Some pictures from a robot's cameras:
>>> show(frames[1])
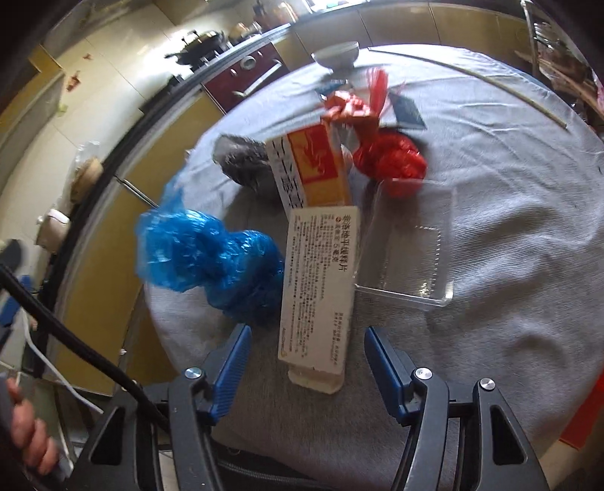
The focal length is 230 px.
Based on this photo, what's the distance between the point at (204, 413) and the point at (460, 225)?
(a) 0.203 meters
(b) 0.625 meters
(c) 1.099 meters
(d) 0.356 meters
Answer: a
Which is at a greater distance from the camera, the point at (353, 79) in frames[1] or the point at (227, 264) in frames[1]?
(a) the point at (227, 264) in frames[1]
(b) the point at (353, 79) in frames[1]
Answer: b
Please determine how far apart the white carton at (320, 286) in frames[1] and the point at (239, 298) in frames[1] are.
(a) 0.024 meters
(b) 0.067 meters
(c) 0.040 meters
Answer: b
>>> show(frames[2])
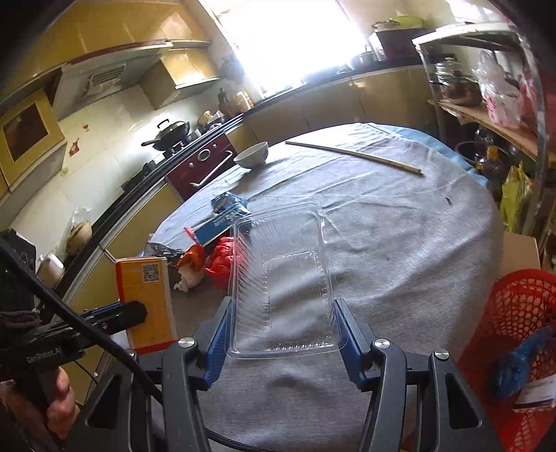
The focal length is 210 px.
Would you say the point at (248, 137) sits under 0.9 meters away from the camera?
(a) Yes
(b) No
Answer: b
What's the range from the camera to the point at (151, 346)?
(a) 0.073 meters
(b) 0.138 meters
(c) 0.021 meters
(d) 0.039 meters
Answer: b
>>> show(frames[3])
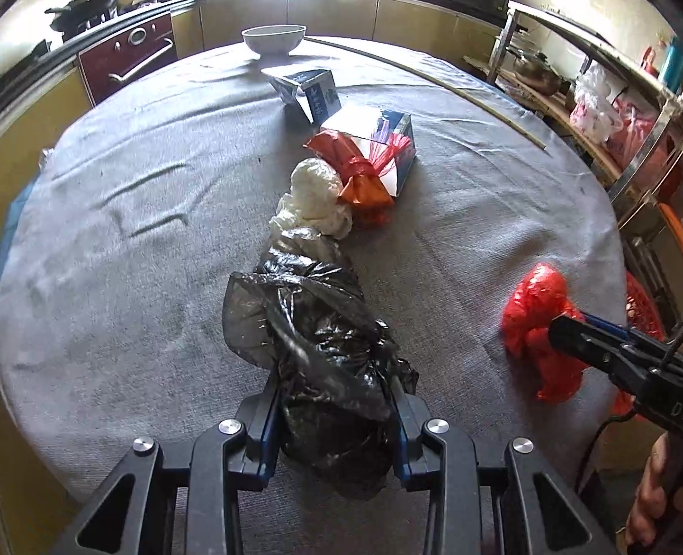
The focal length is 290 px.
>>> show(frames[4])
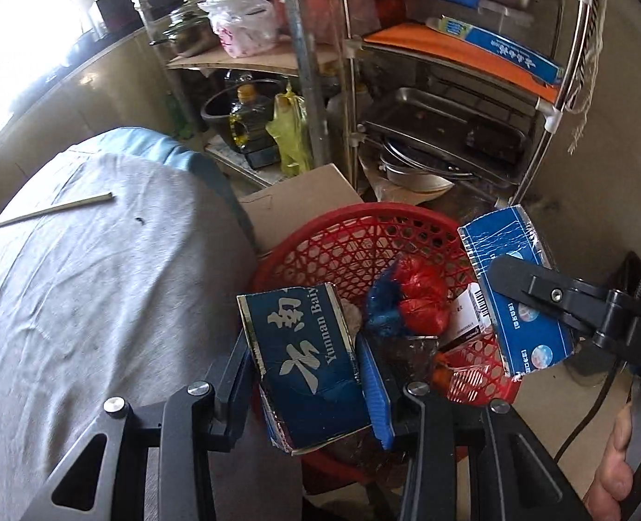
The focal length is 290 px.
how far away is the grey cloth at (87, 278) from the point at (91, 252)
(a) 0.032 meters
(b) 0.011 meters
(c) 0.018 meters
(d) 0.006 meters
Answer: a
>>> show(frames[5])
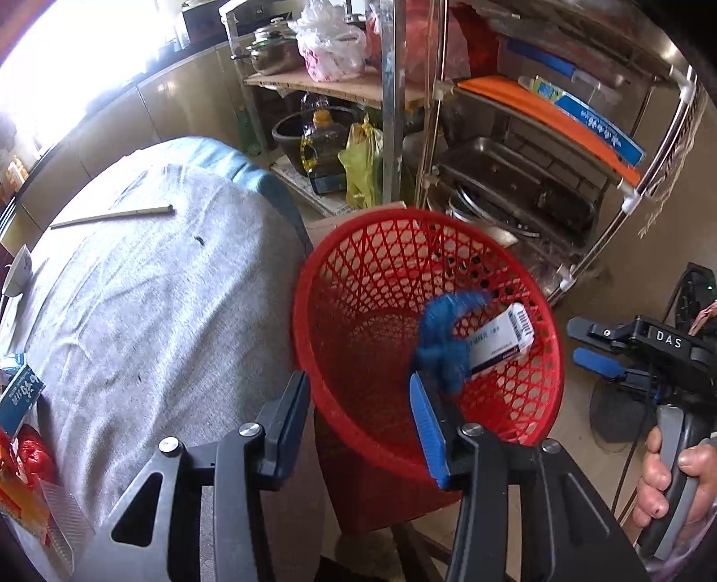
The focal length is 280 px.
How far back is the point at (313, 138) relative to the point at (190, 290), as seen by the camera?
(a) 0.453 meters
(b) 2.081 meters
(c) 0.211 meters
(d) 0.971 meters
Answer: a
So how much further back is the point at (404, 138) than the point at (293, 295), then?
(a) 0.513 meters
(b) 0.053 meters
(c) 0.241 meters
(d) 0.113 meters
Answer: c
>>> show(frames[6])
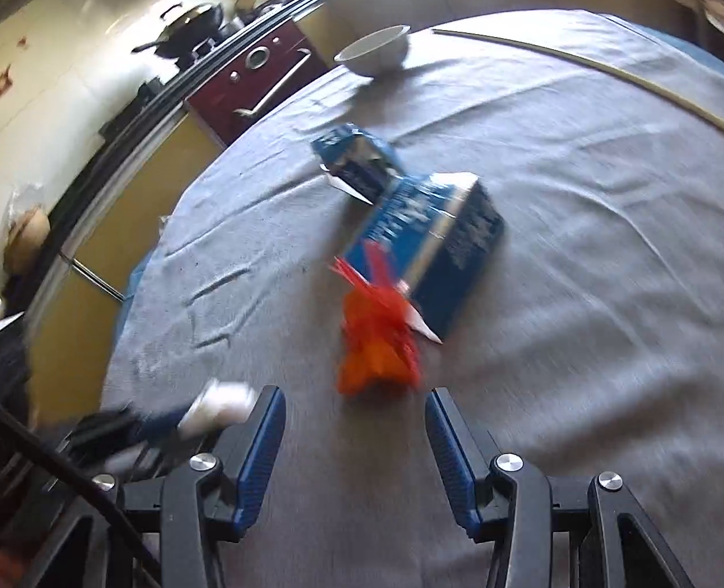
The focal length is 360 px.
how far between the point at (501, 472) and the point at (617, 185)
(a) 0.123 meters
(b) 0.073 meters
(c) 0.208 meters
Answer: c
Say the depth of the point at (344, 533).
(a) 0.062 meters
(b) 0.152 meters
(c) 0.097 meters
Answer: b
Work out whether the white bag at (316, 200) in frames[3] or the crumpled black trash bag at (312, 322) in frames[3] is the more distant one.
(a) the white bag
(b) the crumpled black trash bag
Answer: a
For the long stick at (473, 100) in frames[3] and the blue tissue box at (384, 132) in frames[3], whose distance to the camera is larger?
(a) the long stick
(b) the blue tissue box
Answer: a
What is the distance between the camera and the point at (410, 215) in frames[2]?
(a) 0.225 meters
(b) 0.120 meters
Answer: a
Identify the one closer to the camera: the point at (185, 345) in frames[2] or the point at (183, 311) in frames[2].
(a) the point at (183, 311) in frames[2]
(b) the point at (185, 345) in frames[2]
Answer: b
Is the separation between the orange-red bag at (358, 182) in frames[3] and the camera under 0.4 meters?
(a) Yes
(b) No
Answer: a
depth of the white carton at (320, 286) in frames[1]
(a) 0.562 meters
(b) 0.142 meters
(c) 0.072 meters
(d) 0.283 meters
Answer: b
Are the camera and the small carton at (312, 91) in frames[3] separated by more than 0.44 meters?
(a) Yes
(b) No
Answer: b
